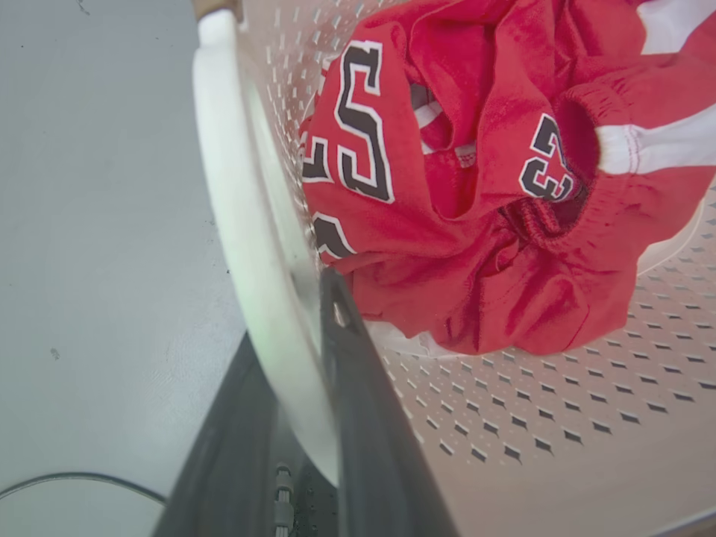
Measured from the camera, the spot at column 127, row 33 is 377mm away.
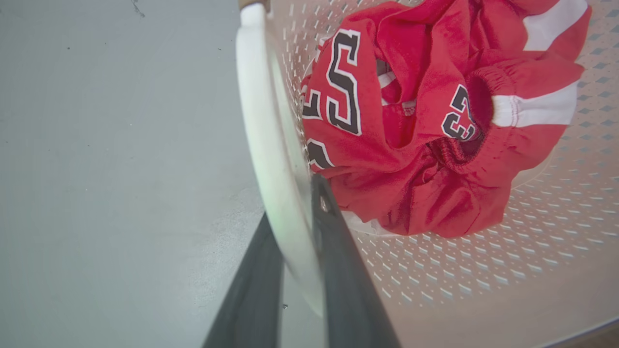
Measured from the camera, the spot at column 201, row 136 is 255mm away.
